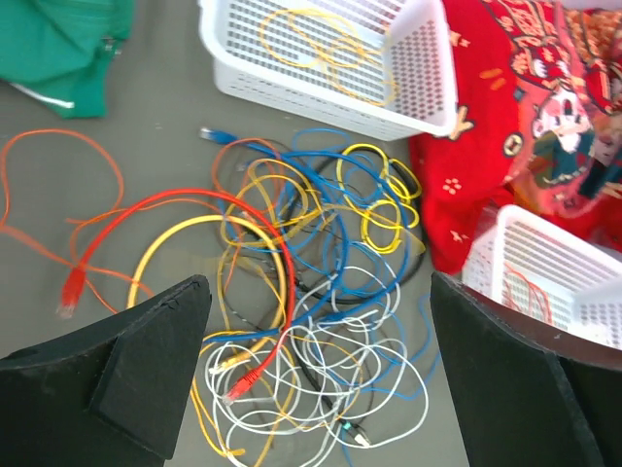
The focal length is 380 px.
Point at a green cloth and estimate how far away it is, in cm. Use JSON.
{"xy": [61, 43], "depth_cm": 33.8}
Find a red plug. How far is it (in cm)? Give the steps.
Position in the image: (74, 286)
Edge pixels: (62, 317), (80, 268)
Span in the image = sqrt((80 - 62)**2 + (317 - 268)**2) = 52 px
True span ~ 4.7 cm
Depth = focal length * true span / span in the image = 380 * 4.7 / 52 = 34.3 cm
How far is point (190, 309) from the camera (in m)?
0.128
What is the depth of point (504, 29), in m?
0.559
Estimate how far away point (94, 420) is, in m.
0.074
